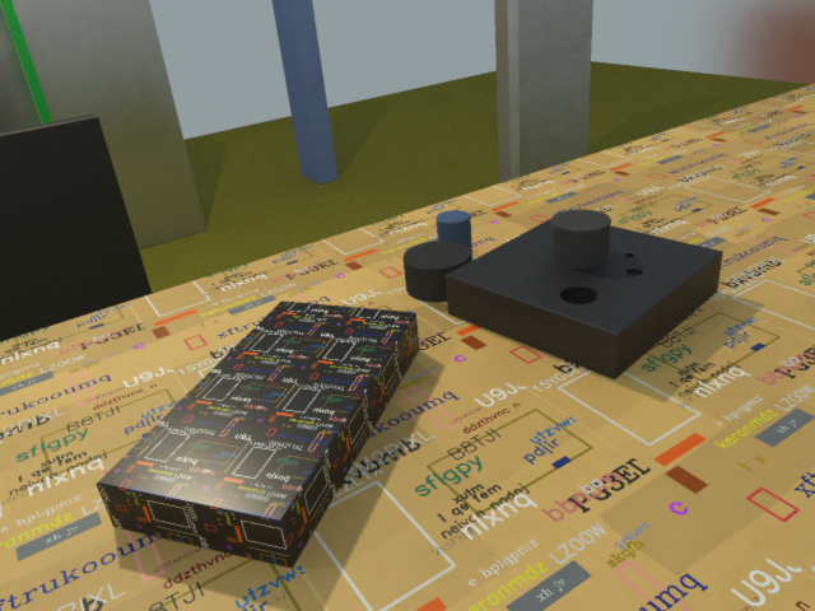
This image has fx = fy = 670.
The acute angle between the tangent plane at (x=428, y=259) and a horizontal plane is 0 deg.
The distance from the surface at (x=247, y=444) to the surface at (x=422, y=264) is 239mm.
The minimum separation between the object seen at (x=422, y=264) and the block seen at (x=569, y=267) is 10mm.
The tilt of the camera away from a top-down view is 62 deg.
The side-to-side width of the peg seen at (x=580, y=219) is 45mm.
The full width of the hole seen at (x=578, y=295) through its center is 26mm.
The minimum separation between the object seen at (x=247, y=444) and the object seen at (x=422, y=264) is 72mm.
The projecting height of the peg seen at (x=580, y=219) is 31mm.
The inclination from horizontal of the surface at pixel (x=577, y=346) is 90 deg.
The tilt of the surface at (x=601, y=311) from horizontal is 0 deg.
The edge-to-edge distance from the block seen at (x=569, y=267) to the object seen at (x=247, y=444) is 52mm.
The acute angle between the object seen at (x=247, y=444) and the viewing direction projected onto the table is 22 deg.
